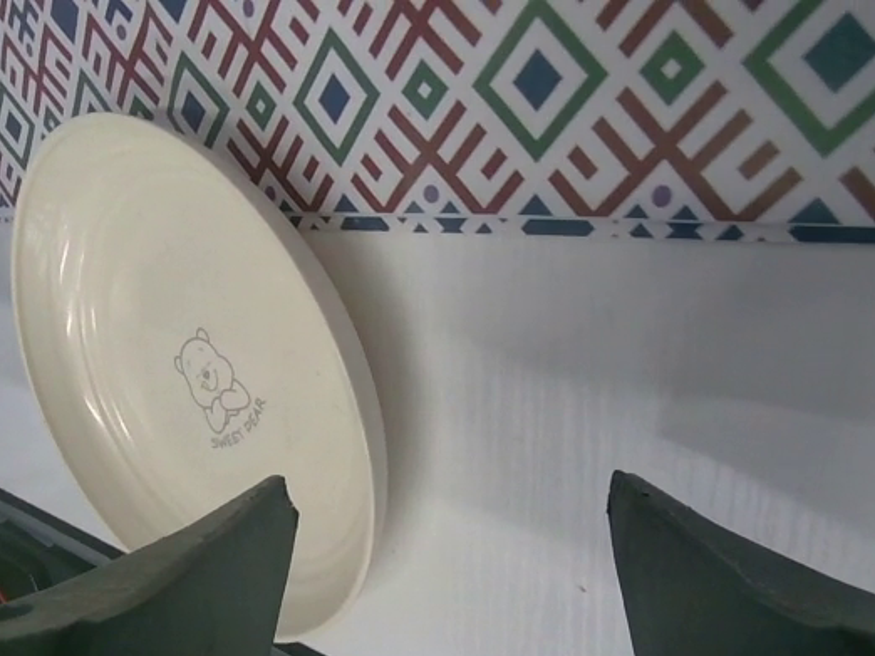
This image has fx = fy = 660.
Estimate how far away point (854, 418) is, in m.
0.139
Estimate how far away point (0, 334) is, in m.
0.356
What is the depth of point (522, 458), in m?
0.191
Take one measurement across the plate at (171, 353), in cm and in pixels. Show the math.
Real span ≈ 19.0 cm
Edges: (72, 117), (325, 623)
Span in the image = √((325 − 72)² + (623 − 117)²) = 566 px
